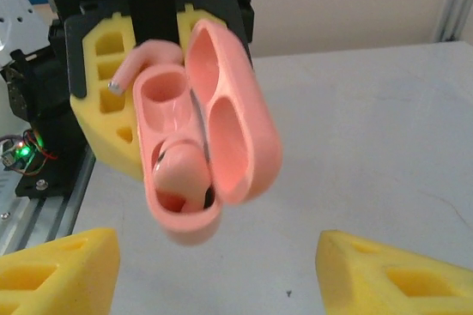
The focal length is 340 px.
1. If the photo were mistakenly rotated 180 degrees and then flipped left-to-right, which side of centre would the earbud seen at (x=154, y=51) be on, left or right?
a) right
b) left
b) left
2. Would it be wrong to say the earbud seen at (x=154, y=51) is in the right half of the picture?
a) yes
b) no
a) yes
